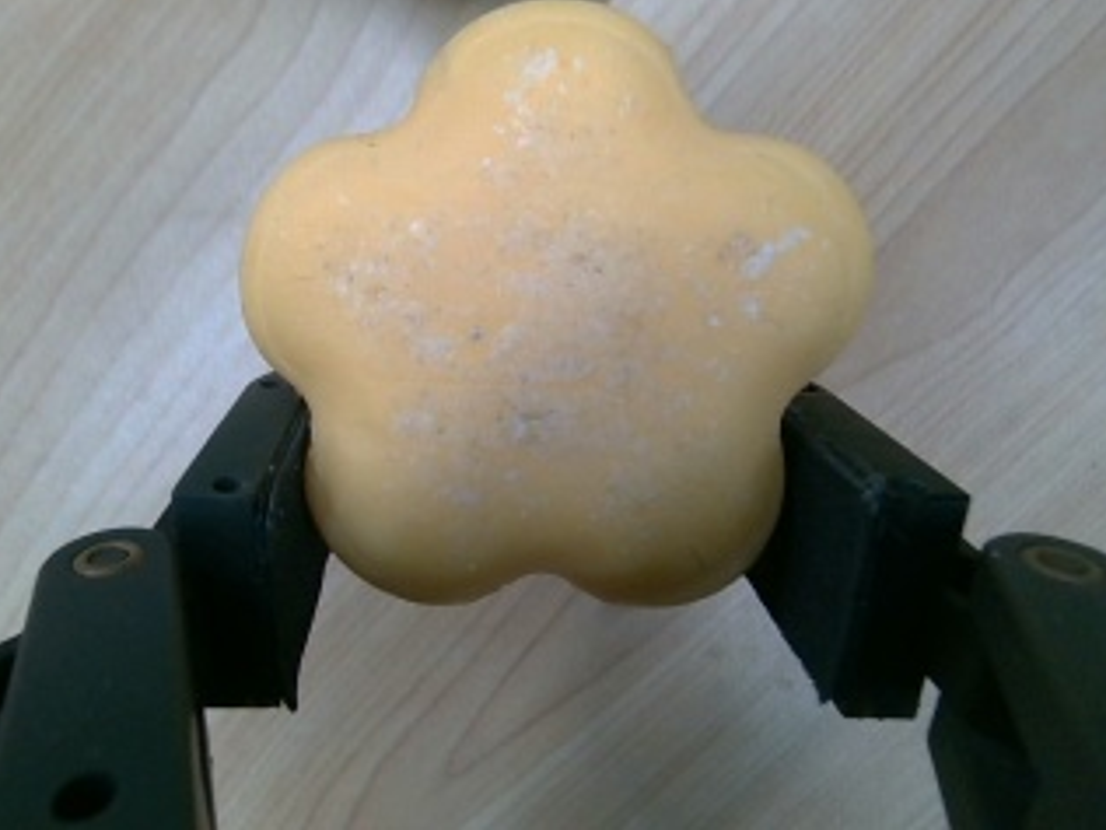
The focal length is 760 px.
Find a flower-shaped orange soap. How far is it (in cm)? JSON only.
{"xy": [558, 278], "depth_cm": 6.0}
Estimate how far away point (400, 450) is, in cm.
6.3
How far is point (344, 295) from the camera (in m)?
0.062
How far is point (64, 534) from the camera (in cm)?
16.0
